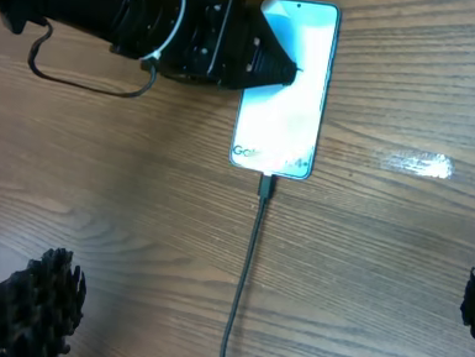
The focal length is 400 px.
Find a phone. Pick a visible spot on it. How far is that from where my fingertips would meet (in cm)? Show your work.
Where the fingertips would meet: pixel (283, 279), depth ≈ 9.5 cm
Phone: pixel (280, 111), depth ≈ 37.0 cm
Ahead = object depth - fingertip depth = 37.0 - 9.5 = 27.5 cm
Right of the fingertips ≈ -0.3 cm
Down from the fingertips ≈ -5.4 cm
Distance = sqrt(ahead^2 + right^2 + down^2) = sqrt(27.5^2 + (-0.3)^2 + (-5.4)^2) = 28.0 cm
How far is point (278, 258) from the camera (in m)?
0.367
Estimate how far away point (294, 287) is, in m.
0.358
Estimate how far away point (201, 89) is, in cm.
41.8
